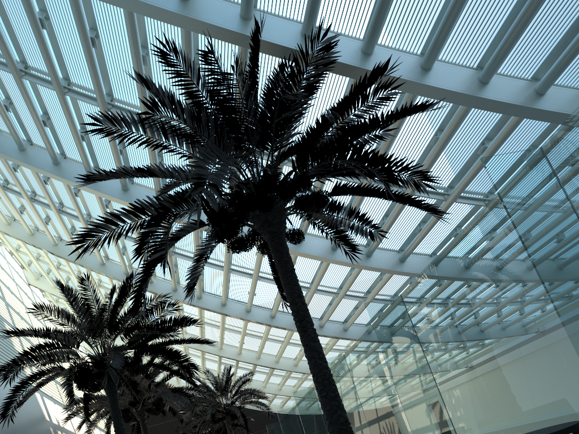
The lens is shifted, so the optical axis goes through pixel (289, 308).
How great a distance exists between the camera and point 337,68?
298 inches

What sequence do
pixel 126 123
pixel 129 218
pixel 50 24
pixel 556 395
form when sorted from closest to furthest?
1. pixel 556 395
2. pixel 126 123
3. pixel 129 218
4. pixel 50 24

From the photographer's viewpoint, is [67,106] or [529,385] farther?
[67,106]

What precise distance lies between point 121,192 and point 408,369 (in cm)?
989

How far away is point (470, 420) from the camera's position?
17.5 feet

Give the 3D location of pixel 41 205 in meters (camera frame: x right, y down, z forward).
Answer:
(-7.98, -3.33, 15.87)

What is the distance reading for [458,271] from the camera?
492 cm

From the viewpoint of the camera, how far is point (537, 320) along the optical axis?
4.02m

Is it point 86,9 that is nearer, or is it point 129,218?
point 129,218

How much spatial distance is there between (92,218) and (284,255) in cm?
1157

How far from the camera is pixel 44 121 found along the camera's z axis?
11626 mm

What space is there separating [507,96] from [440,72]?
1129 millimetres

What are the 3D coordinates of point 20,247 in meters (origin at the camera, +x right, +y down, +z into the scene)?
(-11.79, -2.70, 21.63)

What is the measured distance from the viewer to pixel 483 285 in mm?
4595

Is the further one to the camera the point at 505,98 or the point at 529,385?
the point at 505,98

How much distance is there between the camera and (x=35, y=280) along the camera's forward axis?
79.2 feet

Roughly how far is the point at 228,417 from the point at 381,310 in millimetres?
19478

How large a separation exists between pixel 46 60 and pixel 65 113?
1.43 m

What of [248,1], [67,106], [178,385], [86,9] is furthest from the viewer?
[178,385]

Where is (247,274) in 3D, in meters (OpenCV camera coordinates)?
(-1.36, -1.10, 16.11)

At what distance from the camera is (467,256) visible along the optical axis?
15.5 ft

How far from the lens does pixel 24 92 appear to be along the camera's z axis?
418 inches

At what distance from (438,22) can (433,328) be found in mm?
4839
